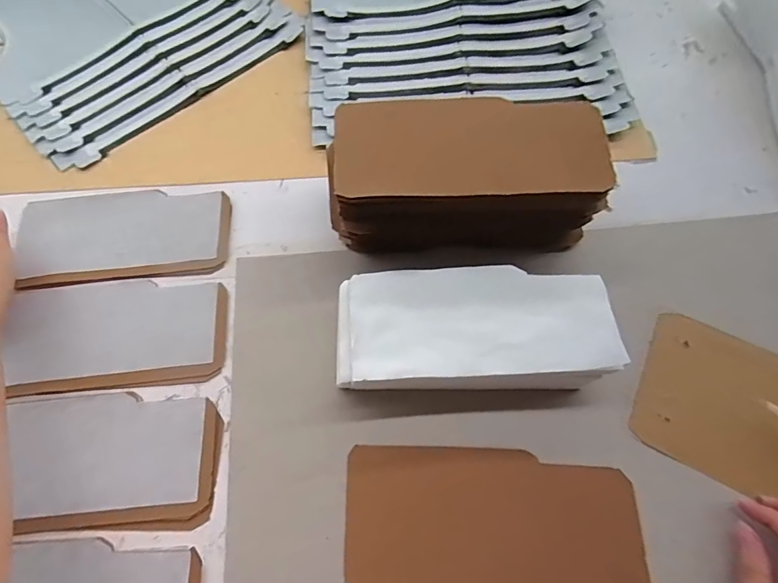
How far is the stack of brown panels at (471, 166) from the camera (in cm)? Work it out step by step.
Edges: (327, 177), (616, 173)
Physical span ≈ 26.9 cm
Apparent span = √((616 − 327)² + (177 − 173)²) = 289 px
Focal length ≈ 440 px
Distance from the camera = focal length × physical span ÷ apparent span = 440 × 26.9 ÷ 289 = 41.0 cm
